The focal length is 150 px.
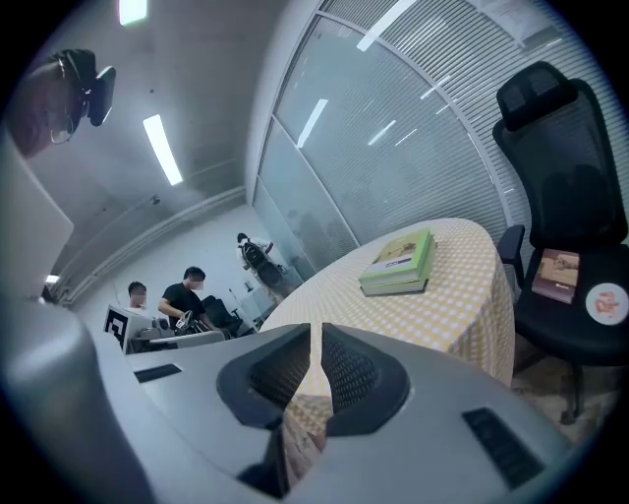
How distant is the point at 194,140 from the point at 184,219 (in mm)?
1482

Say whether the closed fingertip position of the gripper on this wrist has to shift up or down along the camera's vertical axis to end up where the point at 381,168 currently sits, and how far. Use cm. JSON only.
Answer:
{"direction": "up", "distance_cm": 58.4}

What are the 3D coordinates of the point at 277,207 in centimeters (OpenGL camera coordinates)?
(-59.1, 68.0, -225.4)

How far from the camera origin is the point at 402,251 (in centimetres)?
36.0

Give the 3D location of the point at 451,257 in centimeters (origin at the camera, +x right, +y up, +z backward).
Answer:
(34.5, -1.8, -29.6)

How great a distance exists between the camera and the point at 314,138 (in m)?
1.092

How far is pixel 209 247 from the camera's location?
2795mm

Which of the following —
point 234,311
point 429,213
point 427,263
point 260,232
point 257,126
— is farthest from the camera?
point 260,232

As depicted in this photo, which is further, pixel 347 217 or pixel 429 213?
pixel 347 217

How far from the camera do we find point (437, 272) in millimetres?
289

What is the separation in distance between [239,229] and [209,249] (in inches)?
30.56

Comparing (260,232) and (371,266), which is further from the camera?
(260,232)

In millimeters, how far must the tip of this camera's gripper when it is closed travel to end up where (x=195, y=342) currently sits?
145

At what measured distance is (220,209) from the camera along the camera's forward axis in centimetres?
302.7

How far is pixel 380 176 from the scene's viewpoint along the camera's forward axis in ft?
2.900

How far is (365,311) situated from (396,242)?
253 millimetres

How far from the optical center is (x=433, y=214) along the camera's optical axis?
0.734 meters

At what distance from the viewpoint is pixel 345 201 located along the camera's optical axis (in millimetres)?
1219

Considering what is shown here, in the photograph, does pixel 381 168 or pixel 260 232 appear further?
pixel 260 232

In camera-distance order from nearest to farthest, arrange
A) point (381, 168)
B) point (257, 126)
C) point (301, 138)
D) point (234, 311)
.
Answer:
point (381, 168)
point (301, 138)
point (257, 126)
point (234, 311)

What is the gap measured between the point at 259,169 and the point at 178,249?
242.1 cm

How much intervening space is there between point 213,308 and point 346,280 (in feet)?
9.268

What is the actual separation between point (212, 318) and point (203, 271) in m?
1.028

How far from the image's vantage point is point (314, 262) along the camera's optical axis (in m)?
2.223

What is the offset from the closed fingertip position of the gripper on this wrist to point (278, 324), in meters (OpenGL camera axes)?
(-0.145, -0.256, -0.465)

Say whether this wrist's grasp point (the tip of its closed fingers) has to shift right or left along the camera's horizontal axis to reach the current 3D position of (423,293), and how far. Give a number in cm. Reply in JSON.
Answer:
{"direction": "right", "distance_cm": 23.4}

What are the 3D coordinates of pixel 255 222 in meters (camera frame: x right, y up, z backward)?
(-1.393, 0.634, -3.271)
